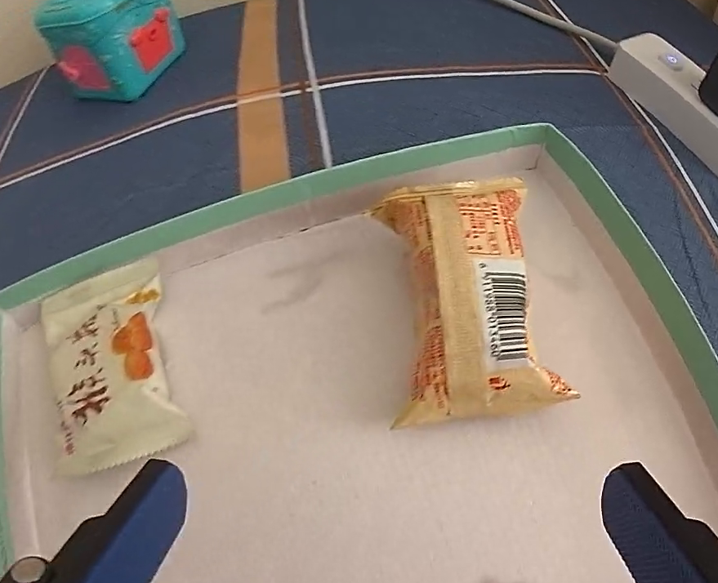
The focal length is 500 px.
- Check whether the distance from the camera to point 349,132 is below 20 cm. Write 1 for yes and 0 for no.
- 0
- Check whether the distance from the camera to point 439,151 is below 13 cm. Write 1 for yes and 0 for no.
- 0
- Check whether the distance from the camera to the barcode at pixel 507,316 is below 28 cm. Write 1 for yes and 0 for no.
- 1
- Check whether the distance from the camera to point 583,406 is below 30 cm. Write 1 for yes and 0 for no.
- 1
